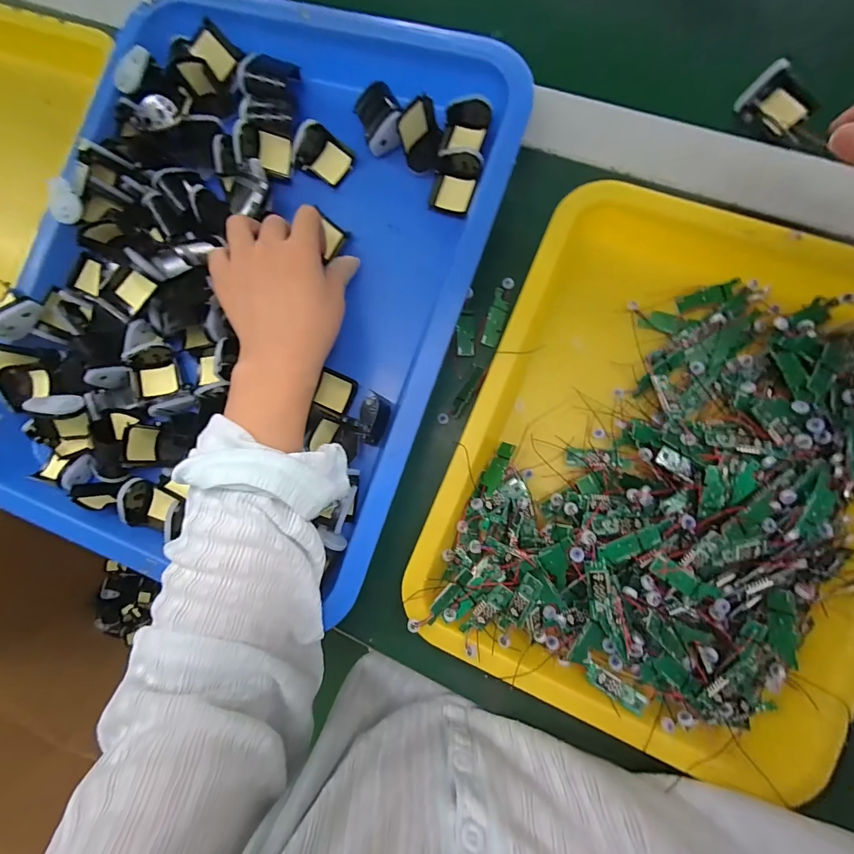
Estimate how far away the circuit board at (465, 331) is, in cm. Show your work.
Edges: (465, 310), (465, 357)
Physical size ≈ 3.5 cm
Size in pixels = 357 − 310 = 47 px
Focal length ≈ 400 px
Depth = focal length × physical size ÷ size in pixels = 400 × 3.5 ÷ 47 = 29.8 cm
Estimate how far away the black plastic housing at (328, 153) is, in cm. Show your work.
Edges: (294, 137), (352, 168)
Physical size ≈ 5.3 cm
Size in pixels = √((352 − 294)² + (168 − 137)²) = 66 px
Depth = focal length × physical size ÷ size in pixels = 400 × 5.3 ÷ 66 = 32.1 cm
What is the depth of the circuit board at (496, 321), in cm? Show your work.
Edges: (506, 291), (486, 347)
Physical size ≈ 4.5 cm
Size in pixels = √((506 − 486)² + (347 − 291)²) = 59 px
Depth = focal length × physical size ÷ size in pixels = 400 × 4.5 ÷ 59 = 30.5 cm
